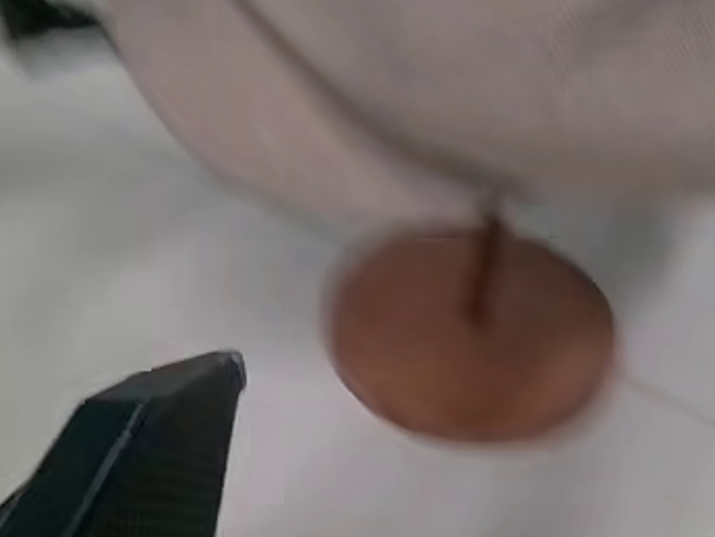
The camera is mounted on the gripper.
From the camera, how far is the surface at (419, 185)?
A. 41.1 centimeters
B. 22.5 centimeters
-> B
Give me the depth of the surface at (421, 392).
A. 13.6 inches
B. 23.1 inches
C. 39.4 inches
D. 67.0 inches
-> A
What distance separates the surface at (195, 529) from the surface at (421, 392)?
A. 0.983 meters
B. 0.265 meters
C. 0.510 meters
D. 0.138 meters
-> B
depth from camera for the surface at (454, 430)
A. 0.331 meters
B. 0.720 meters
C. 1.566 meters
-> A
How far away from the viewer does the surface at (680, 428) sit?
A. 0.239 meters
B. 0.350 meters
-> B
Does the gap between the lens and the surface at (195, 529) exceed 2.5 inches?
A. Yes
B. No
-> A
